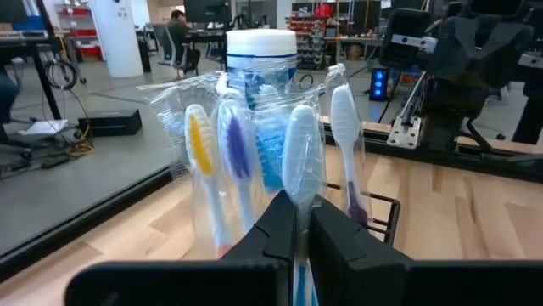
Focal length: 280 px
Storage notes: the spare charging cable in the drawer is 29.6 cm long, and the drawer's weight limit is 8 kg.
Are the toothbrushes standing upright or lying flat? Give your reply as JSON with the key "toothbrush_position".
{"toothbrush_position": "upright"}
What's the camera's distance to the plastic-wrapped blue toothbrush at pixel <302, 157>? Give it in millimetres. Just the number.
95
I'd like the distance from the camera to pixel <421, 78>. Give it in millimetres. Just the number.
464
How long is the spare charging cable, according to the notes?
29.6 cm
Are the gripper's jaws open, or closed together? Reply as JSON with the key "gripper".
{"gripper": "closed"}
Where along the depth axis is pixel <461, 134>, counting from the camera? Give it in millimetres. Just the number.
440
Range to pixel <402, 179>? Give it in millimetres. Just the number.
419
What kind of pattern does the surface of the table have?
Light wood grain planks
